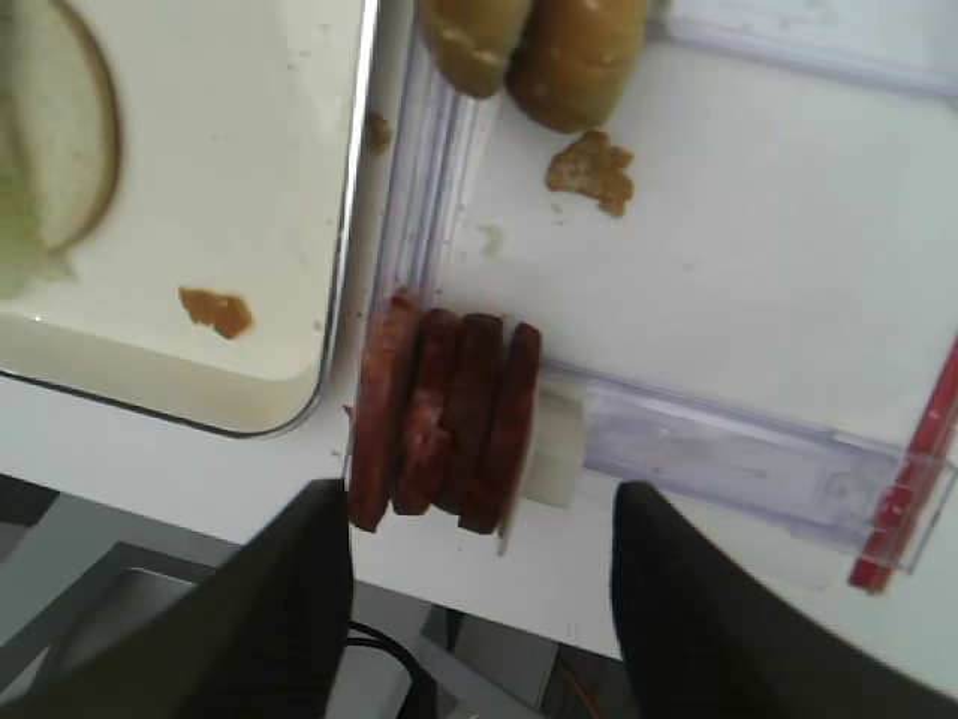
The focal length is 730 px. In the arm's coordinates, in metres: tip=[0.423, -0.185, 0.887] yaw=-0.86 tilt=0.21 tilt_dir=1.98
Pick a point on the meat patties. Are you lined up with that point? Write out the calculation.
Meat patties: pixel (445, 435)
Spot straight below the gripper: (540, 372)
Gap right in the image ≈ -0.022 m
Gap up in the image ≈ -0.013 m
Image right, in the arm's axes = (cos(yaw), sin(yaw)) = (cos(-0.86), sin(-0.86)) = (0.652, -0.758)
Image up, in the arm's axes = (-sin(yaw), cos(yaw)) = (0.758, 0.652)
Move = gap right × image right + gap up × image up = -0.022 × (0.652, -0.758) + (-0.013) × (0.758, 0.652) = (-0.024, 0.008) m
Target = tip + move = (0.423, -0.185) + (-0.024, 0.008) = (0.399, -0.177) m
Length of the move = √((-0.024)² + 0.008²) = 0.025 m
Lined up (within 0.02 m)? 0.025 ≥ 0.02, so no
